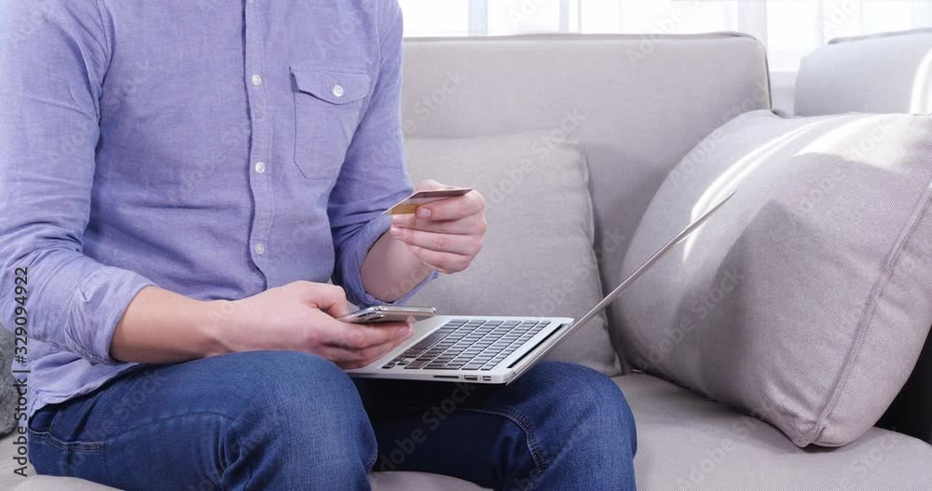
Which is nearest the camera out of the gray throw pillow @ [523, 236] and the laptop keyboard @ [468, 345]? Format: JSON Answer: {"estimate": "laptop keyboard"}
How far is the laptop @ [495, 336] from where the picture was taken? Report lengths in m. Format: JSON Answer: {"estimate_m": 1.292}
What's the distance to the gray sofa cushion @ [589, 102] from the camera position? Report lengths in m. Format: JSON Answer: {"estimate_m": 1.766}
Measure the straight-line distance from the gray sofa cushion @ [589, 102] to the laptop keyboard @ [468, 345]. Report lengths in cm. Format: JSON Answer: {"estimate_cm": 59.1}
